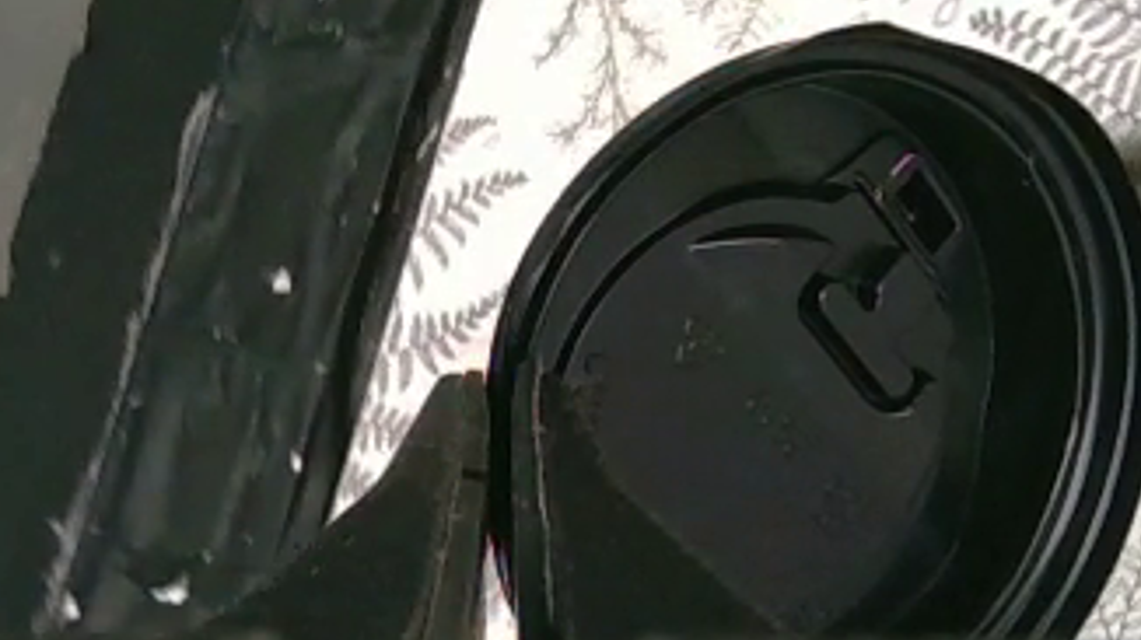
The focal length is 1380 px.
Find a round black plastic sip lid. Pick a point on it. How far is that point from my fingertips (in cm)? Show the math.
Where the fingertips would meet: pixel (506, 405), depth ≈ 14.9 cm
Round black plastic sip lid: pixel (841, 302), depth ≈ 16.3 cm
Ahead = object depth − fingertip depth = 16.3 − 14.9 = 1.4 cm
Right of the fingertips ≈ 4.0 cm
Down from the fingertips ≈ -1.0 cm
Total distance = √(ahead² + right² + down²) = √(1.4² + 4.0² + (-1.0)²) = 4.4 cm
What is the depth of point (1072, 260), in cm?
15.9
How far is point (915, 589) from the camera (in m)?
0.163
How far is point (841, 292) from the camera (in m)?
0.163
